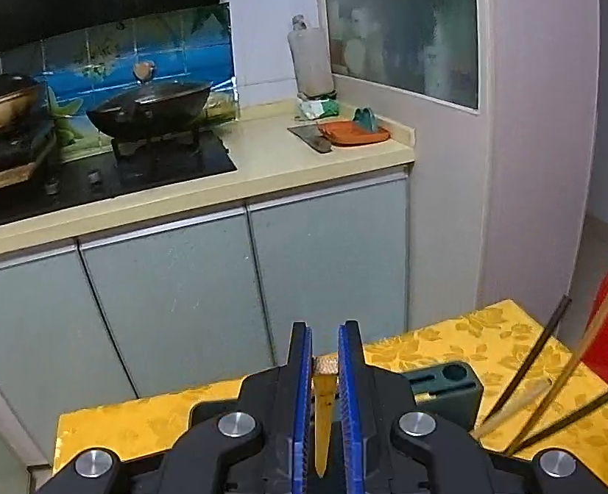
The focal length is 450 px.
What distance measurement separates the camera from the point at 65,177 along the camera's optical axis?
1.021m

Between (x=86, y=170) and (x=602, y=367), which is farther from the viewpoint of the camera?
(x=86, y=170)

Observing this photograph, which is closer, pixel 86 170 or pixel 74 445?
pixel 74 445

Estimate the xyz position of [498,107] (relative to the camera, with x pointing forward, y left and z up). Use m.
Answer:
(0.705, -0.335, 0.238)

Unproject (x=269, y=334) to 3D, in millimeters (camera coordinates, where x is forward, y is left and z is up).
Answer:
(1100, 84, -216)

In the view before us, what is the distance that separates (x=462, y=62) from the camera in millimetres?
747

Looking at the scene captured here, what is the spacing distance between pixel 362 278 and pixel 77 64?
3.396ft

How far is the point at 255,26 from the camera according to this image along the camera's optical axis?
1.289 meters

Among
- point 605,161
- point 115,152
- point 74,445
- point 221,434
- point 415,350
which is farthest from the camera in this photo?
point 605,161

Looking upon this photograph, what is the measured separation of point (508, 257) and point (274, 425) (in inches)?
35.00

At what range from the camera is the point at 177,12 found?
47.09 inches

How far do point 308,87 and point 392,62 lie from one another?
1.247 ft

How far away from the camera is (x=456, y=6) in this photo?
70.9 centimetres

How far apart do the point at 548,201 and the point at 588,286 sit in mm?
1099

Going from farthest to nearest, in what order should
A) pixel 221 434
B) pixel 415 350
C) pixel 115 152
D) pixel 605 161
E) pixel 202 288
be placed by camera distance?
pixel 605 161, pixel 115 152, pixel 202 288, pixel 415 350, pixel 221 434

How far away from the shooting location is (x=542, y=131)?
0.759m

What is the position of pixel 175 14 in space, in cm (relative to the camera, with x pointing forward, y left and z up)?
(119.5, 39.1, 69.2)

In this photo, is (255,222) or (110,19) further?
(110,19)

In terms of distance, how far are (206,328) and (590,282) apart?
158.4 centimetres

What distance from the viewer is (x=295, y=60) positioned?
1319 millimetres

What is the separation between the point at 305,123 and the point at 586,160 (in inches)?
30.28

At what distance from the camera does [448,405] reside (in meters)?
0.304

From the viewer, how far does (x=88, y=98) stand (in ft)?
4.002
